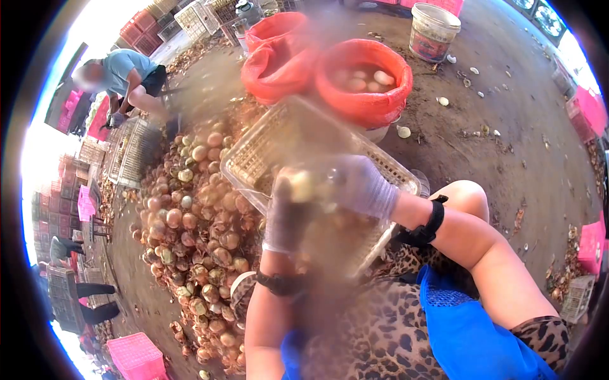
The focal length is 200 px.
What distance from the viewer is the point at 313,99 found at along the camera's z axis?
1.898 ft

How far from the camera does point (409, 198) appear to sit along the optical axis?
10.81 inches

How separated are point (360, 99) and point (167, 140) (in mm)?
1317

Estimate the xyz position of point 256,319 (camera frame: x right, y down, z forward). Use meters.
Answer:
(-0.113, 0.215, 0.276)

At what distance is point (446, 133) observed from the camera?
81.2 cm

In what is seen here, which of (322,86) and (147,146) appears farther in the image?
(147,146)

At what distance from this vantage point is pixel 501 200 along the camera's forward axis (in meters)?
0.685

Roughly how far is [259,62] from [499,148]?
131.4cm

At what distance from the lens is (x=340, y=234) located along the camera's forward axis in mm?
659

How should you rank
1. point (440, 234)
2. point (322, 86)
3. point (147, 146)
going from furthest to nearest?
point (147, 146)
point (322, 86)
point (440, 234)

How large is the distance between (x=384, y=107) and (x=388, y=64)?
215 mm

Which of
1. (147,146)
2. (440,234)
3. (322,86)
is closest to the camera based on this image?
(440,234)

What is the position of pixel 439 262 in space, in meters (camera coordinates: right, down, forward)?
(0.239, 0.135, 0.328)

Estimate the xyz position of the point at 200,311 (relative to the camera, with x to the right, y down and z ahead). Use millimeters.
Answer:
(-591, 563, 689)

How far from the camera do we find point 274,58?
616mm

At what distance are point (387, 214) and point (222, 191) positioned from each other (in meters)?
0.786

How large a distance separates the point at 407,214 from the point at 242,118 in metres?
0.921

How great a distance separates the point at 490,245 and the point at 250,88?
76.0cm

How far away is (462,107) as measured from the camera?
84.2 cm

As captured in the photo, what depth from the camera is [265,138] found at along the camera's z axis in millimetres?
657

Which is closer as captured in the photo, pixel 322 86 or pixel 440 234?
pixel 440 234

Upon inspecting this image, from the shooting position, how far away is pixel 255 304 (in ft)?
0.961
